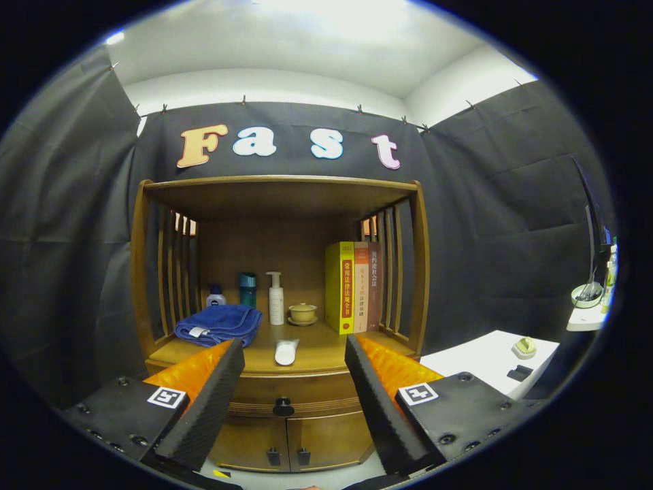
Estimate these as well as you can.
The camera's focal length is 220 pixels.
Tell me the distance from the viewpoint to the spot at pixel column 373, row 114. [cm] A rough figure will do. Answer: 153 centimeters
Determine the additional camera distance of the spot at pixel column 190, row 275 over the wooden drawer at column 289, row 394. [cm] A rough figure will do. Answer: 26 centimeters
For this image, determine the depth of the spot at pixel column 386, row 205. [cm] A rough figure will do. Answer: 59 centimeters
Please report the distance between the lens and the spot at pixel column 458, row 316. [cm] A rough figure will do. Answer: 120 centimeters
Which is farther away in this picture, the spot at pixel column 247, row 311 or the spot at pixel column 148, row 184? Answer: the spot at pixel column 247, row 311
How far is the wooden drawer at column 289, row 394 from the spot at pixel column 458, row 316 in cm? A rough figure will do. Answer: 130 centimeters
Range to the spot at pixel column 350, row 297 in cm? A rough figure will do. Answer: 57 centimeters
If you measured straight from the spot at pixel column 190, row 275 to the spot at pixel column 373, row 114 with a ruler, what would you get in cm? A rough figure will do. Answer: 185 centimeters
